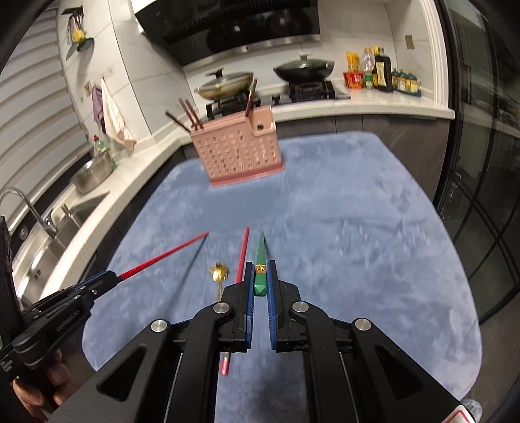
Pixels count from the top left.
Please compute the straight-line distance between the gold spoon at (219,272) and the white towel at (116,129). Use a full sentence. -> Taking depth into account, the gold spoon at (219,272) and the white towel at (116,129) are 90.6 cm apart.
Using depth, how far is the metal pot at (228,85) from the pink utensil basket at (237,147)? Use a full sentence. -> The segment joining the metal pot at (228,85) and the pink utensil basket at (237,147) has a length of 63.6 cm.
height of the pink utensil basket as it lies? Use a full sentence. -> As it sits, the pink utensil basket is 14.7 cm tall.
